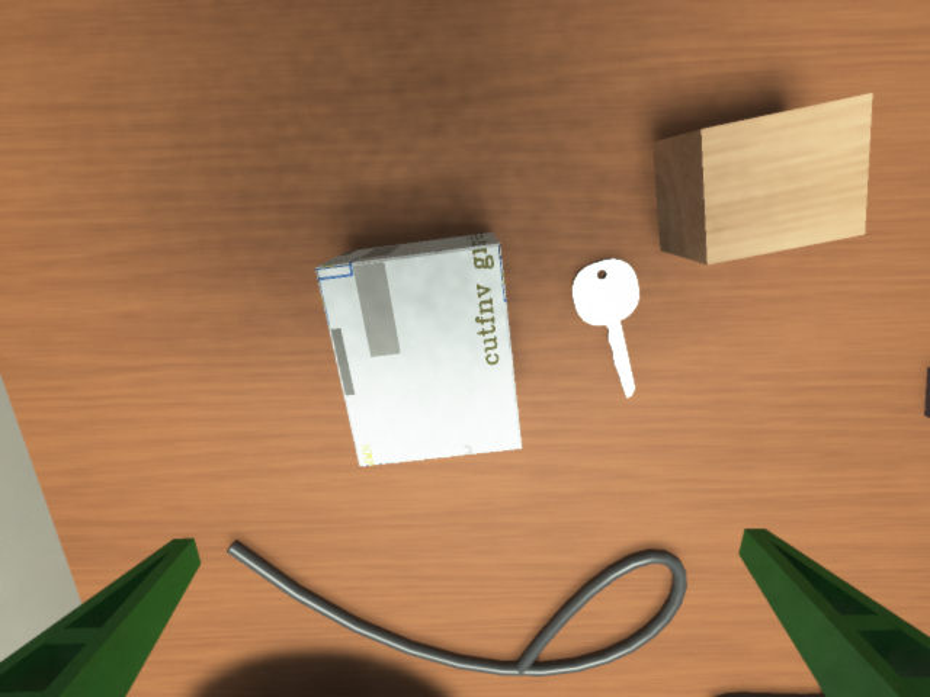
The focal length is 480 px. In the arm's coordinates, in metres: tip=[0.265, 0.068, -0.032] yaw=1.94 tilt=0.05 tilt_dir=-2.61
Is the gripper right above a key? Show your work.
Key: at (608, 307)
Going straight down, the gripper lands at: (468, 409)
Gap right in the picture ≈ 0.054 m
Gap up in the picture ≈ 0.024 m
Picture right, in the arm's axes = (cos(yaw), sin(yaw)) = (cos(1.94), sin(1.94)) = (-0.361, 0.933)
Picture up, in the arm's axes = (-sin(yaw), cos(yaw)) = (-0.933, -0.361)
Move = gap right × picture right + gap up × picture up = 0.054 × (-0.361, 0.933) + 0.024 × (-0.933, -0.361) = (-0.042, 0.042) m
New position = tip + move = (0.265, 0.068) + (-0.042, 0.042) = (0.223, 0.110) m
Length of the move = √((-0.042)² + 0.042²) = 0.059 m
Lined up (within 0.02 m)? 0.059 ≥ 0.02, so no
